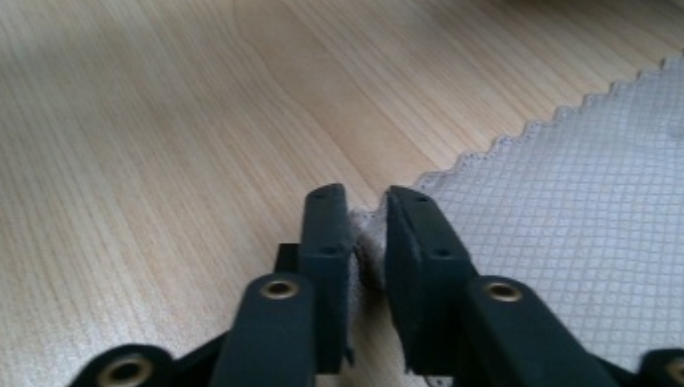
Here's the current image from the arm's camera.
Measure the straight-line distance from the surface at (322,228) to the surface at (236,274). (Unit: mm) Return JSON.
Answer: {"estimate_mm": 37}
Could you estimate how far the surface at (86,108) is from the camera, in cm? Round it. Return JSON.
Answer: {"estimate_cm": 13}
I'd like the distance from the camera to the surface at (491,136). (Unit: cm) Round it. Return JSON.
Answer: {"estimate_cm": 14}
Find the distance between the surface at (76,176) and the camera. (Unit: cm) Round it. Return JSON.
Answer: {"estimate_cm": 12}
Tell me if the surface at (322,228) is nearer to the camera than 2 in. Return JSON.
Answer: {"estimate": false}
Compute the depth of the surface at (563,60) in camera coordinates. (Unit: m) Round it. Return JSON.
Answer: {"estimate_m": 0.16}
